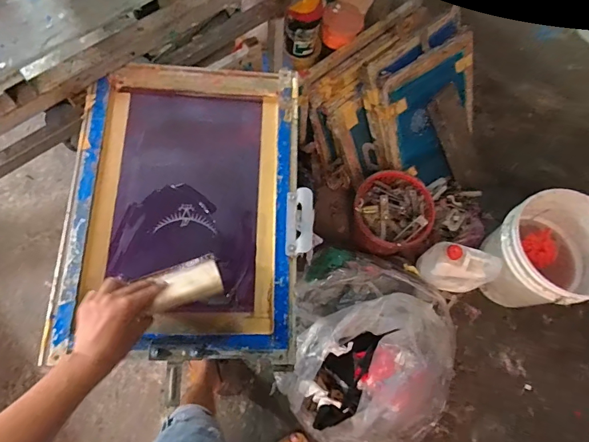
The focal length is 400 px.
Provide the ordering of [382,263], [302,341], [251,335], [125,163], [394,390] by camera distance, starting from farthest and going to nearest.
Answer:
[382,263], [302,341], [394,390], [125,163], [251,335]

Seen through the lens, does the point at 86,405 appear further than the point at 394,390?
Yes

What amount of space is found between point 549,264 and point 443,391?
515mm

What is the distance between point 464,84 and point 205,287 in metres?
1.042

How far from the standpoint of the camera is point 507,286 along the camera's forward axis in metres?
1.219

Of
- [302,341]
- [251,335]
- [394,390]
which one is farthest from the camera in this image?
[302,341]

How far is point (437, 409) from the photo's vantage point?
1.148 m

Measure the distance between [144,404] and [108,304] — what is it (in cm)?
84.6

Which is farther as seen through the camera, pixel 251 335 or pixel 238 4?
pixel 238 4

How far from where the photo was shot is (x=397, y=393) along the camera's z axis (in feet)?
3.405

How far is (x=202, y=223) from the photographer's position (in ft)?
2.404

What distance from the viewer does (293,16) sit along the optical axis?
3.649 ft

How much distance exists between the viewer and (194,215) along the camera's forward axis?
733 millimetres

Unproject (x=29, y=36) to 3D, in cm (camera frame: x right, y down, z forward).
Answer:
(-44.3, -30.9, 67.5)

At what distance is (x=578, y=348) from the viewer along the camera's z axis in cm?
123.7

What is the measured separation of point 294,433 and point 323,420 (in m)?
0.119

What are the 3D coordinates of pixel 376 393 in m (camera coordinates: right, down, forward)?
(0.225, 0.473, 1.111)

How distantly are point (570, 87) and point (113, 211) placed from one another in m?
1.699

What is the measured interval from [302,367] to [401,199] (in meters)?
0.591

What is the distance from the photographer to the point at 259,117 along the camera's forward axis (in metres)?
0.790

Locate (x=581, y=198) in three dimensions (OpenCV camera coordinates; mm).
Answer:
(825, -65, 1163)

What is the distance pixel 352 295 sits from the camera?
1242 millimetres

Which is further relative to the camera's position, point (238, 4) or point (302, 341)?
point (302, 341)
